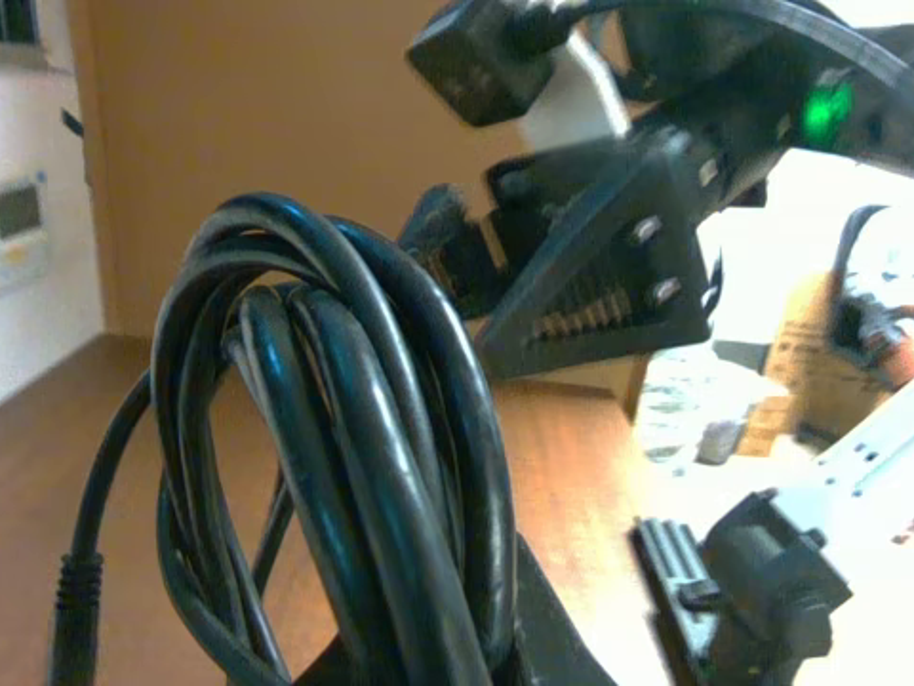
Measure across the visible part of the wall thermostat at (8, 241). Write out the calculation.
Actual size ≈ 11.7 cm
Opposite edges: (0, 183), (14, 285)
Apparent size = √((14 - 0)² + (285 - 183)²) = 103 px
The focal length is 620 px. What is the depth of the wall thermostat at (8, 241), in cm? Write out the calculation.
Distance from the camera = focal length × actual size / apparent size = 620 × 11.7 / 103 = 70.4 cm
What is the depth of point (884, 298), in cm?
236.8
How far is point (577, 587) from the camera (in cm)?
58.2
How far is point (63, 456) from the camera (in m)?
0.66
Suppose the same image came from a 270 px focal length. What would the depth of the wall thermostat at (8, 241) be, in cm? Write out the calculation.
Distance from the camera = focal length × actual size / apparent size = 270 × 11.7 / 103 = 30.7 cm
